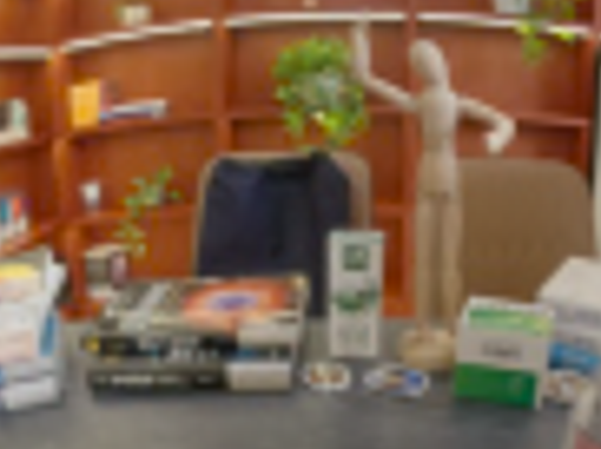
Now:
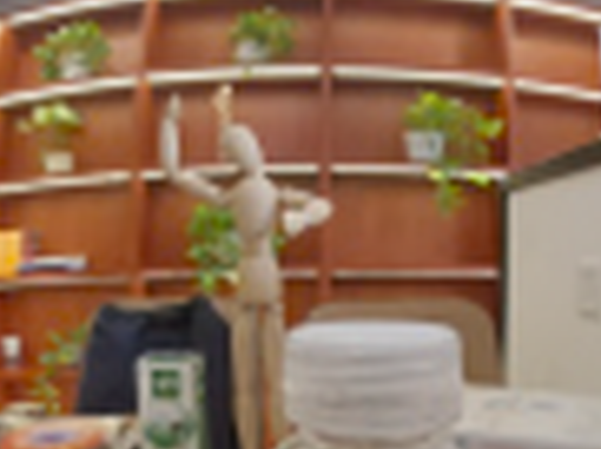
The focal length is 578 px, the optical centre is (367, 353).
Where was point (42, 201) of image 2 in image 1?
[119, 52]
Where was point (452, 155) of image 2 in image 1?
[538, 10]
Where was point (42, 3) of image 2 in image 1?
out of view
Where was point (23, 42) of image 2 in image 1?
out of view
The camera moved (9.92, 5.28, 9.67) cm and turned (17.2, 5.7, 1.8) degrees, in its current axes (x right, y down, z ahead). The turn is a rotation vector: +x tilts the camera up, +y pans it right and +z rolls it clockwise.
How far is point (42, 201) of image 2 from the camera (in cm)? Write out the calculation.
Same point in image 1: (119, 52)
Lens distortion: too large to triangulate
Depth ≈ 233.0 cm
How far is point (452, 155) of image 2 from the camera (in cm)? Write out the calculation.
Same point in image 1: (538, 10)
Lens distortion: too large to triangulate
Depth ≈ 227.9 cm
